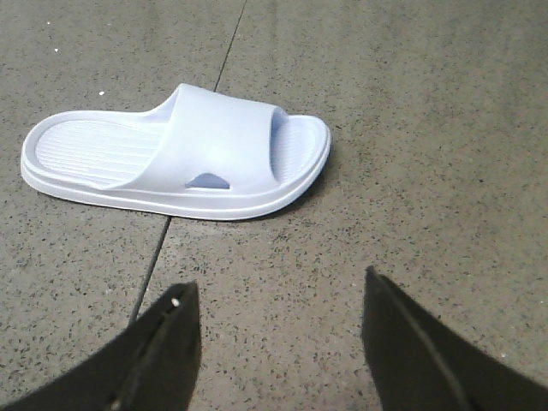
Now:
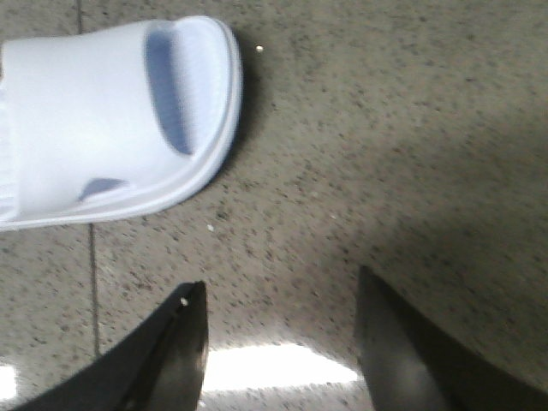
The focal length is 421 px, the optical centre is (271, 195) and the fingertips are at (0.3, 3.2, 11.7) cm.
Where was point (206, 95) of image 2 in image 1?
[299, 156]
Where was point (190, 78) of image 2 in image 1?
[288, 148]
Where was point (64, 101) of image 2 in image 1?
[210, 122]
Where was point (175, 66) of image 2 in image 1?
[279, 139]
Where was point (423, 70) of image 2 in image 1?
[448, 189]
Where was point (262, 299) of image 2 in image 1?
[301, 299]
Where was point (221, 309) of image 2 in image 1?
[264, 300]
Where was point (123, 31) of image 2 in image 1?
[259, 105]
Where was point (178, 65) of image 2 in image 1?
[281, 139]
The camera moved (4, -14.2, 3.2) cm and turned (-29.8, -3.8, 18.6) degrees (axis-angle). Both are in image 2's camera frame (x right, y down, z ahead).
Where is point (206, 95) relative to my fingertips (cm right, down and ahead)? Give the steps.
In image 1: (299, 156)
Lens distortion: small
With the camera's turn undone = (299, 156) rotated by (29.8, 3.8, -18.6) degrees = (278, -112)
Disparity in y = -112 - 95 = -207 px
Pixels from centre = -112 - 195 = -307 px
Depth = (focal length * move down - pixels from centre * move ahead) / disparity = (421 * (-14.2) - (-307) * 3.2) / (-207) = (-5978.2 - (-982.4)) / (-207) = -4995.8 / (-207) = 24.1 cm
Right of the camera = (x - centre x) * depth / focal length = (206 - 271) * 24.1 / 421 = -3.7 cm
Down from the camera = (y - centre y) * depth / focal length = (95 - 195) * 24.1 / 421 = -5.7 cm
Offset = (right, down, depth) - fingertips = (-3.7, -5.7, 24.1) - (0.3, 3.2, 11.7) = (-4.0, -8.9, 12.4) cm
If I closed now, would that point be between the fingertips? no
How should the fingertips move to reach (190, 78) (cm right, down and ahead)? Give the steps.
In image 1: (288, 148)
Lens distortion: small
With the camera's turn undone = (288, 148) rotated by (29.8, 3.8, -18.6) degrees = (262, -118)
Disparity in y = -118 - 78 = -196 px
Pixels from centre = -118 - 195 = -313 px
Depth = (focal length * move down - pixels from centre * move ahead) / disparity = (421 * (-14.2) - (-313) * 3.2) / (-196) = (-5978.2 - (-1001.6)) / (-196) = -4976.6 / (-196) = 25.4 cm
Right of the camera = (x - centre x) * depth / focal length = (190 - 271) * 25.4 / 421 = -4.9 cm
Down from the camera = (y - centre y) * depth / focal length = (78 - 195) * 25.4 / 421 = -7.1 cm
Offset = (right, down, depth) - fingertips = (-4.9, -7.1, 25.4) - (0.3, 3.2, 11.7) = (-5.2, -10.3, 13.7) cm
If I closed now, would that point be between the fingertips? no
